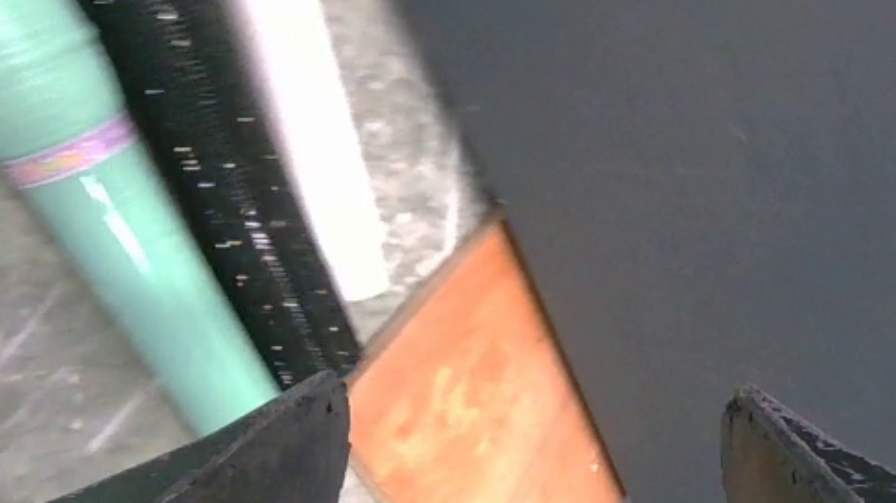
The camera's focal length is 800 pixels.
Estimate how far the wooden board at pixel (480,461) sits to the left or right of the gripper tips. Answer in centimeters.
Laterally, the wooden board at pixel (480,461) lies away from the gripper tips by 4.1cm left.
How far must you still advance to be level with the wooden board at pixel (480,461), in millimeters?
Ignoring sideways offset, the wooden board at pixel (480,461) is ahead of the fingertips along the tool axis by 117mm.
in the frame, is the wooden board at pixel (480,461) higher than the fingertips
No.
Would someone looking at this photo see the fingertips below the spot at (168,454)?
No.
